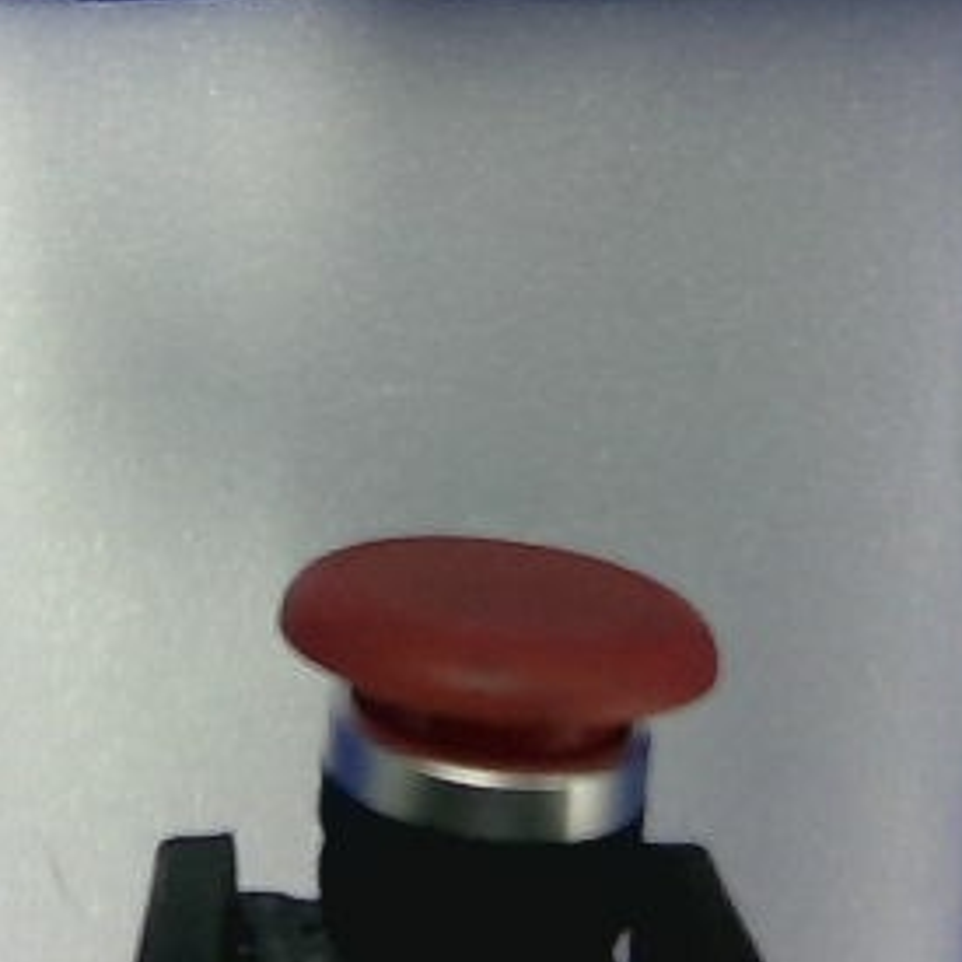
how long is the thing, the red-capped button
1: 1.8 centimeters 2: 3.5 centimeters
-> 2: 3.5 centimeters
